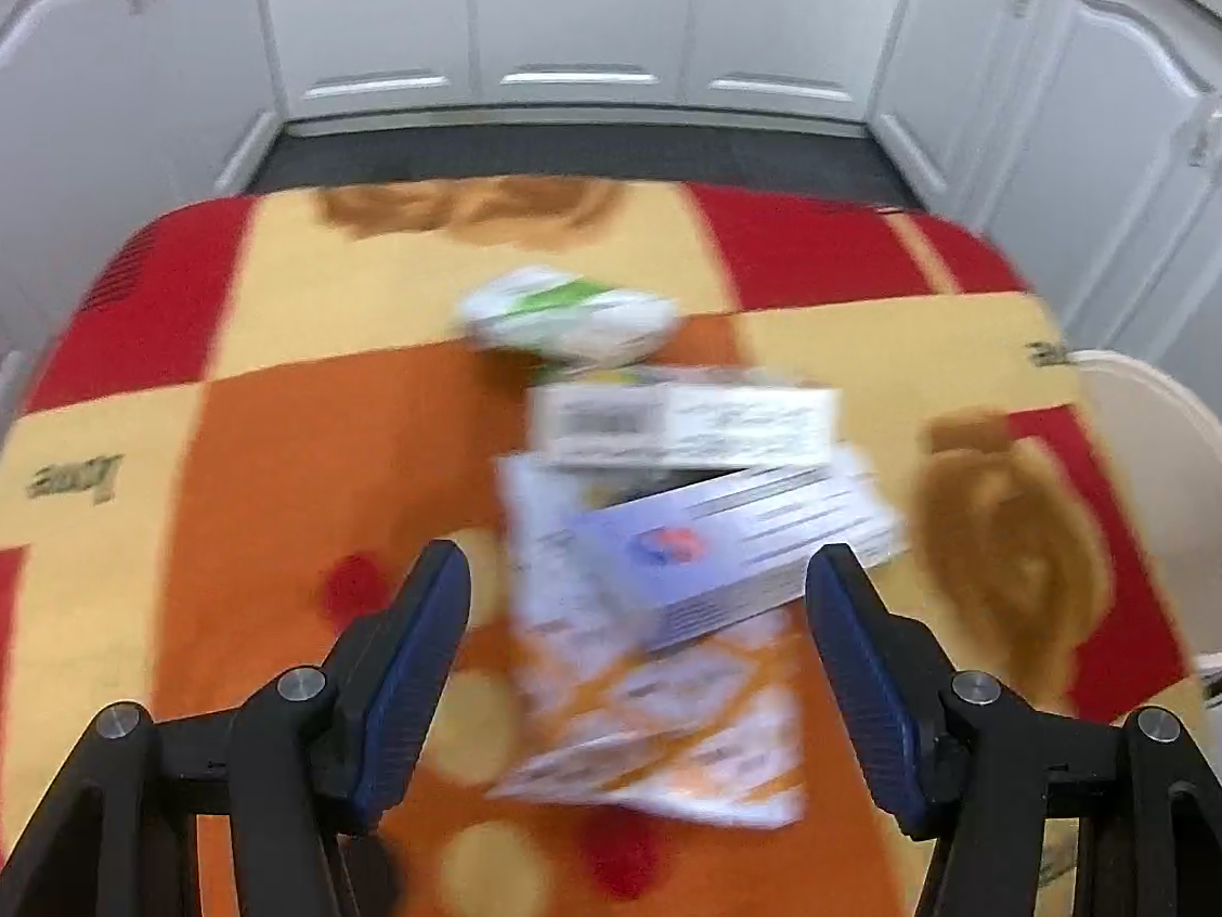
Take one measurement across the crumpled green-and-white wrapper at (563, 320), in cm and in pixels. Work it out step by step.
Physical span ≈ 8.4 cm
Opposite edges: (466, 297), (662, 345)
Span in the image = √((662 - 466)² + (345 - 297)²) = 202 px
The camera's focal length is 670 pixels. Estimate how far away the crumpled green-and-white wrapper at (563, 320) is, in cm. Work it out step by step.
Distance = focal length × physical span / span in the image = 670 × 8.4 / 202 = 27.9 cm
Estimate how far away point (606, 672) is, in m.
0.168
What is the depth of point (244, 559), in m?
0.215
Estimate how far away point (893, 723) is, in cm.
7.2
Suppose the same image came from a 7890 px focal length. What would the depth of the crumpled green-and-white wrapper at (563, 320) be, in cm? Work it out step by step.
Distance = focal length × physical span / span in the image = 7890 × 8.4 / 202 = 328.1 cm
